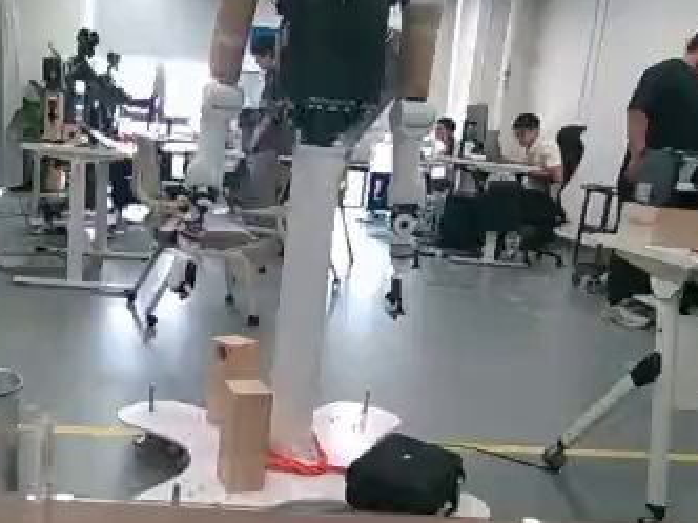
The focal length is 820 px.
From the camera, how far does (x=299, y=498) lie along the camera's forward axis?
186.2cm

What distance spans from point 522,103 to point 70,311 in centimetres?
464.1

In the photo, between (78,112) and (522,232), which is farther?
(522,232)

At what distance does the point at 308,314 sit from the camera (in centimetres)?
203.4

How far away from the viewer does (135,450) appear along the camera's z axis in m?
2.276

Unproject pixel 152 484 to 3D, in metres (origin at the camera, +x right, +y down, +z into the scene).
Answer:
(-0.523, 0.593, 2.082)

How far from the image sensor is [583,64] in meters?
6.958

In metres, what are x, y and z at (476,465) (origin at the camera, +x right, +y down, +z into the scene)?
(0.386, 0.628, 2.496)

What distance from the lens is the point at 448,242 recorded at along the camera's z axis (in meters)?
6.714

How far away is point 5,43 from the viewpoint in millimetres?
7442

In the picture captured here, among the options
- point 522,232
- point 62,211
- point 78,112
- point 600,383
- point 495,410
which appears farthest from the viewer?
point 522,232

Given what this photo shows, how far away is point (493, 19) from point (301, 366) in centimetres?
552.2

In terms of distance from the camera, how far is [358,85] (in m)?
1.894

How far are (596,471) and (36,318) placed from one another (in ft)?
8.087

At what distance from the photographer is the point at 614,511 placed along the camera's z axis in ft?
7.497

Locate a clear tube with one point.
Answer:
[34,521]

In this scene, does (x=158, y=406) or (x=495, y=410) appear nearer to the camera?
(x=158, y=406)

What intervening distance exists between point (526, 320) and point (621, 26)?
3313mm
